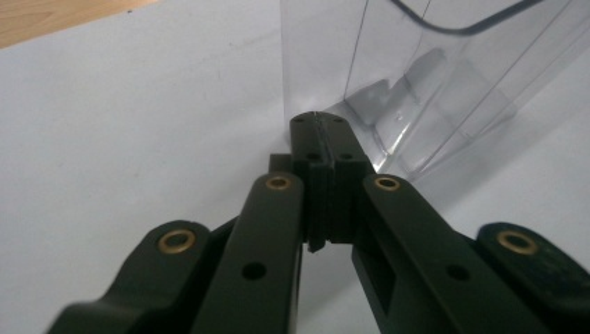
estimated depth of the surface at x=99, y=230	14 cm
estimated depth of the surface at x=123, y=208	14 cm
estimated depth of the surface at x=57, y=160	15 cm
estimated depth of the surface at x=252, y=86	18 cm
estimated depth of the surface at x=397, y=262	6 cm
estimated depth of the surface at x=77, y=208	14 cm
